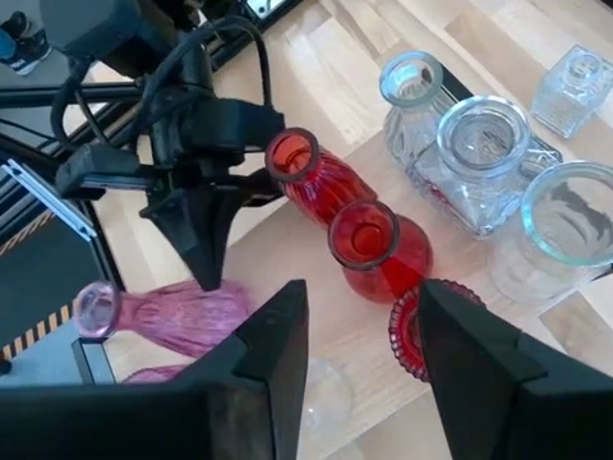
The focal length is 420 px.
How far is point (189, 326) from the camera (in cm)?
33.3
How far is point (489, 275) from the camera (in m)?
0.319
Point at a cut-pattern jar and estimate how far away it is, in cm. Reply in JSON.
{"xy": [480, 159], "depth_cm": 21.9}
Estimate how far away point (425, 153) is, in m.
0.244
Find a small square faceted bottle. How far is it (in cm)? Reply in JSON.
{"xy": [576, 82], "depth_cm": 40.4}
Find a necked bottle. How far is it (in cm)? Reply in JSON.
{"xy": [410, 95], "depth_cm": 24.7}
